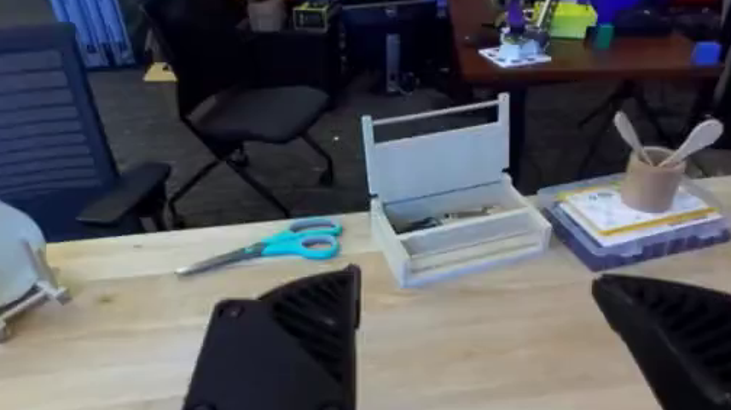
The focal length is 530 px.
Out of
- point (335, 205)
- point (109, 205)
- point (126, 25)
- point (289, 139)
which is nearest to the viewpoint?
point (109, 205)

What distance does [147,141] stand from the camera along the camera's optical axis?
9.096ft

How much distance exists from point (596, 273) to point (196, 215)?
1863mm

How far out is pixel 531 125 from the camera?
113.19 inches

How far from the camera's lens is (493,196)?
694 millimetres

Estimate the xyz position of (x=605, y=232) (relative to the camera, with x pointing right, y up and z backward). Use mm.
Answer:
(265, -31, -585)

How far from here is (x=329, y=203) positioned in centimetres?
226.6

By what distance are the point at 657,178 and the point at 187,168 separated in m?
2.26

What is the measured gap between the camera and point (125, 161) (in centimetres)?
260.3

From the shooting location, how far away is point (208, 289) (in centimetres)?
58.3

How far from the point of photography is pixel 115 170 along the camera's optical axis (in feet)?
4.20

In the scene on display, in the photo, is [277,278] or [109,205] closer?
[277,278]

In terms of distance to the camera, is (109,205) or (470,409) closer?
(470,409)

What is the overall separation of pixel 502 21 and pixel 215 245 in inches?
50.23

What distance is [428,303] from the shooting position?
0.55 meters

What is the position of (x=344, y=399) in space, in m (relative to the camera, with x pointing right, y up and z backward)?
(-0.004, -0.040, -0.107)

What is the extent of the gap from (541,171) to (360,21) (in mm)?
1429

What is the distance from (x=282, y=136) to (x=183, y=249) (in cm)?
117.5

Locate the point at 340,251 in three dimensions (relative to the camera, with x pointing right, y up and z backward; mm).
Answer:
(-30, -56, -628)

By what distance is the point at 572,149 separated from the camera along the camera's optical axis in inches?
103.98

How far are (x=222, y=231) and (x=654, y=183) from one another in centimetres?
52.0

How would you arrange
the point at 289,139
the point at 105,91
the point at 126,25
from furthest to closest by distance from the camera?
the point at 126,25 → the point at 105,91 → the point at 289,139

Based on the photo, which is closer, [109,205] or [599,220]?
[599,220]
